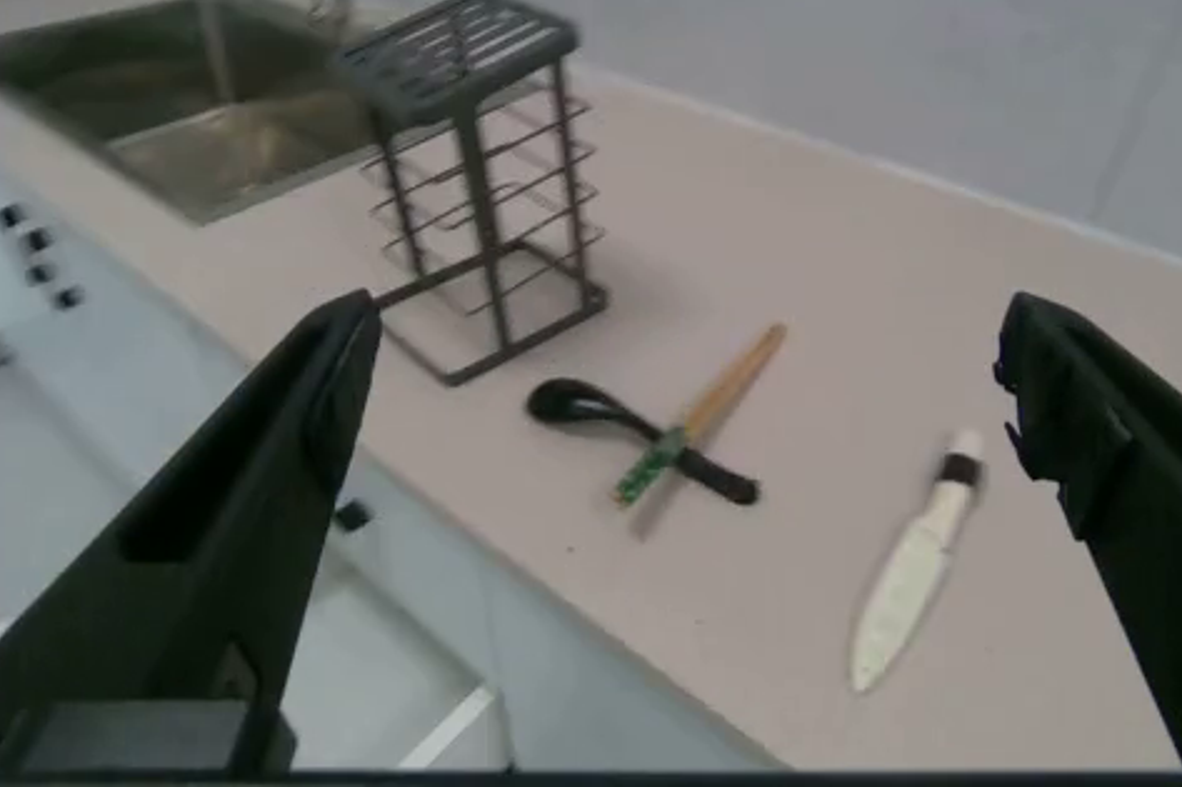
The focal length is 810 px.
What does the knife measure across, in centimetres? Tell me briefly. -> Roughly 3.1 centimeters.
How much distance separates the camera from the knife, in centimetres? Answer in a sentence. -> The knife sits about 44.6 centimeters away.
Compute the norm of the vector from the spoon to the chopsticks. Measure in centimetres. Answer in a sentence. -> I'd say 8.5 centimeters.
How far back from the lens is the spoon, in centimetres? Tell me briefly. -> 52.2 centimeters.
